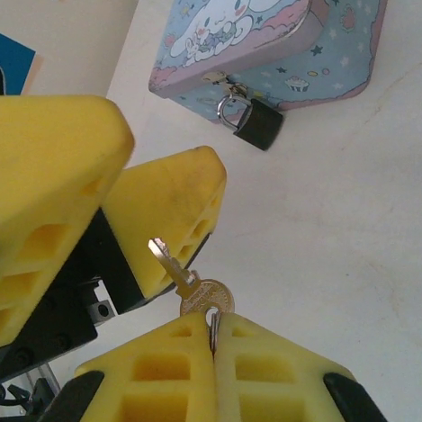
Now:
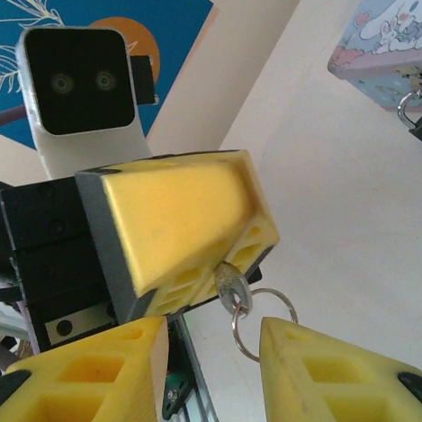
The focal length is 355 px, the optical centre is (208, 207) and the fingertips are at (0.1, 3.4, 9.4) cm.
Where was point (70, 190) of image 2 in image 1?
out of view
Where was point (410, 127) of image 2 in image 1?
[233, 130]
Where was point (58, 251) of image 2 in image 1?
out of view
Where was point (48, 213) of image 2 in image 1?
out of view
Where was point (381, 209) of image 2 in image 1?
[230, 213]
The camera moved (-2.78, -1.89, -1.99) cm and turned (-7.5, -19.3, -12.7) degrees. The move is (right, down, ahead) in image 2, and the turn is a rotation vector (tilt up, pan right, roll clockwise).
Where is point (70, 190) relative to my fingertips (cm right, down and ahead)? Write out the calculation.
Match in image 1: out of view, so can't triangulate
Depth by eye ~ 14.0 cm
Right of the camera = (x - centre x) * depth / focal length = (70 - 208) * 14.0 / 355 = -5.4 cm
Down from the camera = (y - centre y) * depth / focal length = (190 - 207) * 14.0 / 355 = -0.7 cm
Offset = (right, down, depth) - fingertips = (-5.4, -0.7, 14.0) - (0.1, 3.4, 9.4) = (-5.5, -4.1, 4.6) cm
Between the fingers? no
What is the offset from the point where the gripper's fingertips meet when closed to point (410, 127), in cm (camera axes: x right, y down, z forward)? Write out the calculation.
Match in image 1: (233, 130)
Lens distortion: small
With the camera's turn undone = (233, 130) rotated by (7.5, 19.3, 12.7) degrees = (389, 92)
Disparity in y = 92 - 127 = -35 px
Pixels from centre = 92 - 207 = -115 px
Depth = (focal length * move down - pixels from centre * move ahead) / disparity = (355 * (-1.89) - (-115) * (-1.99)) / (-35) = (-670.95 - 228.85) / (-35) = -899.8 / (-35) = 25.7 cm
Right of the camera ~ 14.8 cm
Down from the camera ~ -5.8 cm
Offset = (right, down, depth) - fingertips = (14.8, -5.8, 25.7) - (0.1, 3.4, 9.4) = (14.7, -9.2, 16.3) cm
Between the fingers? no
